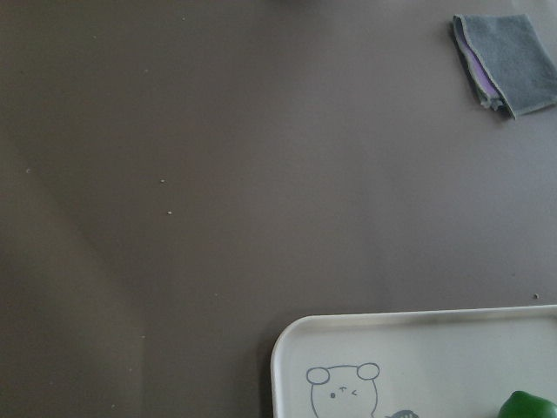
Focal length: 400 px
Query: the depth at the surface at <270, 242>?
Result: 32.6 cm
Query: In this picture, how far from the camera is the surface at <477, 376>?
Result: 33.5 cm
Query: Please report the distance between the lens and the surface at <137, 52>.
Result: 35.1 cm
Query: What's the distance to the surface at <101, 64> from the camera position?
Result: 33.7 cm
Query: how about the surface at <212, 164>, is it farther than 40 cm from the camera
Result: Nope
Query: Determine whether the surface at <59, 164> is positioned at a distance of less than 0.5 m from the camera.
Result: Yep
